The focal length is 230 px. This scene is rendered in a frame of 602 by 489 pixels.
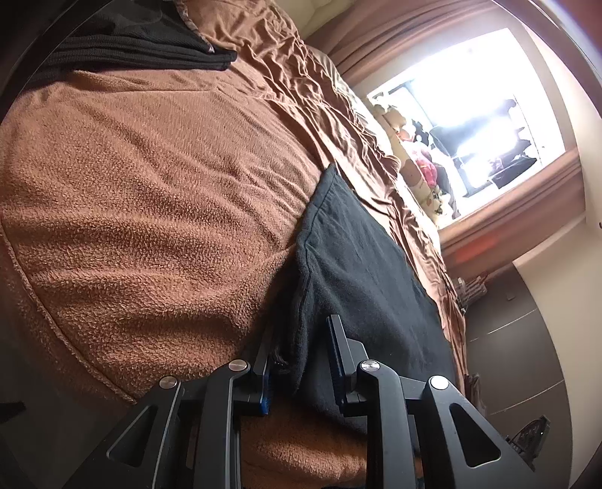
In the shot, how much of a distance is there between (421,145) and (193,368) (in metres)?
2.230

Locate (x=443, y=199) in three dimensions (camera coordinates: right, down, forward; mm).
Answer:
(1174, -509, 1629)

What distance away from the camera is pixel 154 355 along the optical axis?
0.067m

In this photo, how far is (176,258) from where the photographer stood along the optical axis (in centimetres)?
9.3

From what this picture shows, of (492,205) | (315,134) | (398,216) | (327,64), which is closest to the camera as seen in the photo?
(315,134)

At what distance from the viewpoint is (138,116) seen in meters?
0.103

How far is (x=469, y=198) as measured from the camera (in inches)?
84.02

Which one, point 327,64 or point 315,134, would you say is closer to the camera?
point 315,134

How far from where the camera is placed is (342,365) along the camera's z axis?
7.8cm

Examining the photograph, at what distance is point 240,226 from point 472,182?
286.6cm

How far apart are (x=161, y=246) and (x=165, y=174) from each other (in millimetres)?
49

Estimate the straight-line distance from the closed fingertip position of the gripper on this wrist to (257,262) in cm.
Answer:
4.3

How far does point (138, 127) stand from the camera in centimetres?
10.0

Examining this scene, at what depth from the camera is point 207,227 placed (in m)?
0.117

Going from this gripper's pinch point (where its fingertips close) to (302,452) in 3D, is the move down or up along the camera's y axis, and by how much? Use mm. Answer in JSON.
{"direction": "down", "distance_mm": 61}

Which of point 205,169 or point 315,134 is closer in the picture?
point 205,169

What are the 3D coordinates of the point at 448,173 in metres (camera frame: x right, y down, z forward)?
(1.307, -0.780, 1.669)

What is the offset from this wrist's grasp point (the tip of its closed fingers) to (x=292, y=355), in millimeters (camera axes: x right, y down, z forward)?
(-4, 7, -33)

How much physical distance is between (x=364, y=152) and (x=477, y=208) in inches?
56.35

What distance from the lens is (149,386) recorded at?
0.202 ft

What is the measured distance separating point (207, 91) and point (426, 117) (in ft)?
8.255

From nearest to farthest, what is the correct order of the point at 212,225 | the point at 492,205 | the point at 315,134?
1. the point at 212,225
2. the point at 315,134
3. the point at 492,205

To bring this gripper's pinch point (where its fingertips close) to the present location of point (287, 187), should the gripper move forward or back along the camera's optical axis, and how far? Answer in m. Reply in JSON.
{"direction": "forward", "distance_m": 0.091}

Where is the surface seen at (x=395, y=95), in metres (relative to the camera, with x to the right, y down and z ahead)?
(0.959, -1.713, 1.798)

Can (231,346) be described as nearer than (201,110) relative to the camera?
Yes

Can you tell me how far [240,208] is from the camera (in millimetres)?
147

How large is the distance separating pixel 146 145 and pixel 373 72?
5.770ft
